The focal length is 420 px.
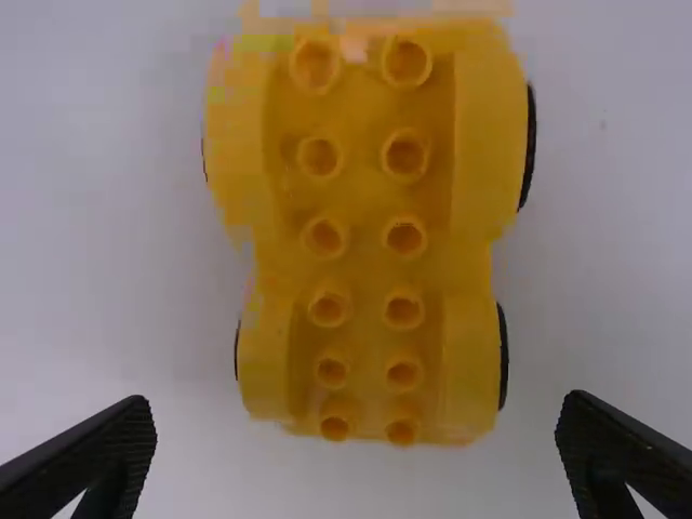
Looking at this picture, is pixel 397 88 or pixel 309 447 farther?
pixel 309 447

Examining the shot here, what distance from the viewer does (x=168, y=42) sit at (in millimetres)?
99

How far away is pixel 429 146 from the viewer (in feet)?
0.25

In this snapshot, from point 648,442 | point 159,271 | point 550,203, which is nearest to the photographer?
point 648,442

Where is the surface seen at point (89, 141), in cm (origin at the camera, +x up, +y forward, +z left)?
(3.2, 11.0, 7.0)

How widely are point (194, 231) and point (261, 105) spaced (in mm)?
52

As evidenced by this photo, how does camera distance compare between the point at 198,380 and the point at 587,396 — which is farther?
the point at 198,380

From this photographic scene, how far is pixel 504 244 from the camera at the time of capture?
0.10m

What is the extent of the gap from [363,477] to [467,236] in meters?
0.10

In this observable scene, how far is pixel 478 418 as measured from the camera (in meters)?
0.09

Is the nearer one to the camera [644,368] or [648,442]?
[648,442]

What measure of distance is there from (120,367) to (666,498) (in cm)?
14.1

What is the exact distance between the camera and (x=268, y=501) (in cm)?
14.6

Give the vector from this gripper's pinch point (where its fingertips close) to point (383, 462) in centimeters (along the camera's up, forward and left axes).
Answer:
(-2.8, 3.8, -0.8)

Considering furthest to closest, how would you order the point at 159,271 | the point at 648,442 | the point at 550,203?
the point at 159,271 > the point at 550,203 > the point at 648,442

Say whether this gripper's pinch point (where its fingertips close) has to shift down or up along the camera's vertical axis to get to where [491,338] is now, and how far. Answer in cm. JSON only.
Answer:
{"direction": "up", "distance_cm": 1.9}

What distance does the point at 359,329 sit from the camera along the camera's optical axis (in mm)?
89

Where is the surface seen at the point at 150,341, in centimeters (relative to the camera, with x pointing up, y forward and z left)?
(-2.4, 12.9, 6.3)

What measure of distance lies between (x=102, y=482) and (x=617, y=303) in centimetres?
12.2

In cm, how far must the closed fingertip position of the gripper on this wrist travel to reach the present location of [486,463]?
5.8

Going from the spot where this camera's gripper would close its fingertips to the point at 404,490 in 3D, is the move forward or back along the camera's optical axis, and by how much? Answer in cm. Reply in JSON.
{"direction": "forward", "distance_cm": 4.1}

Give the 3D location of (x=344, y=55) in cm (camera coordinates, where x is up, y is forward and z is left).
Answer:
(3.7, 7.4, 0.2)

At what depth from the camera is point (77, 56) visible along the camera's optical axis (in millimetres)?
103

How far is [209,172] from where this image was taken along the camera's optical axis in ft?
0.26

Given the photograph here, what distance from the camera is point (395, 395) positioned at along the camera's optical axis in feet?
0.30

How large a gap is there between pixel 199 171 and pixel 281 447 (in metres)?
0.09

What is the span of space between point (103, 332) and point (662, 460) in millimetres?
142
